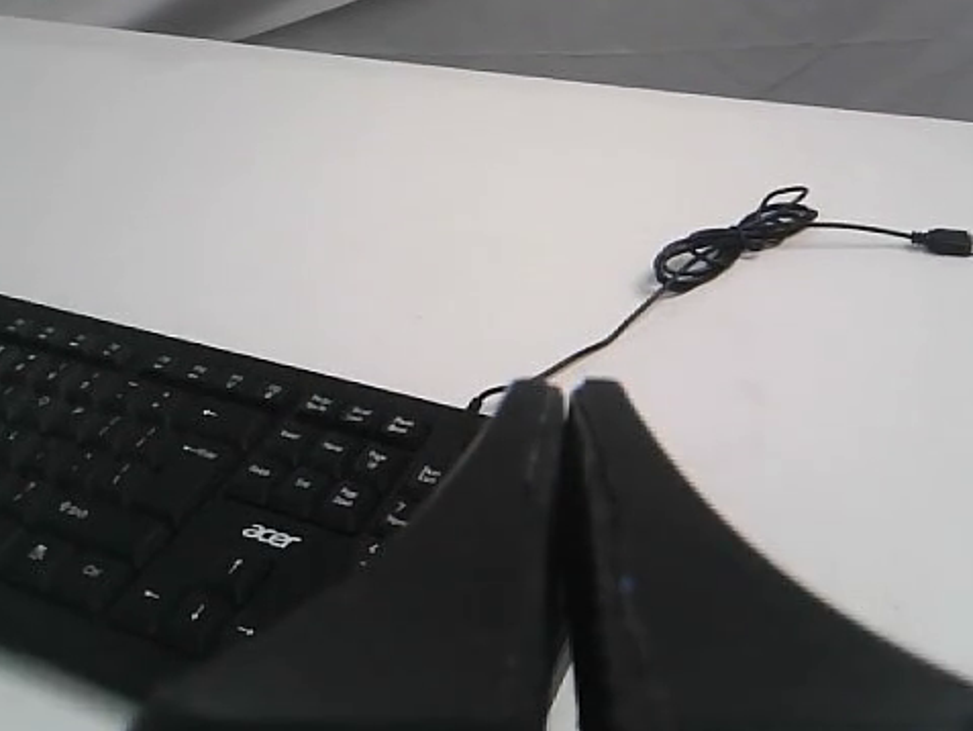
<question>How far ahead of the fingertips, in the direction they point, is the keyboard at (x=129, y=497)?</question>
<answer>20.9 centimetres</answer>
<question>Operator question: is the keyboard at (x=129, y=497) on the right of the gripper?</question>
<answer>No</answer>
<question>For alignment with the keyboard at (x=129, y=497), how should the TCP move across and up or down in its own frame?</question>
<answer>Left: 15.1 centimetres, down: 14.7 centimetres</answer>
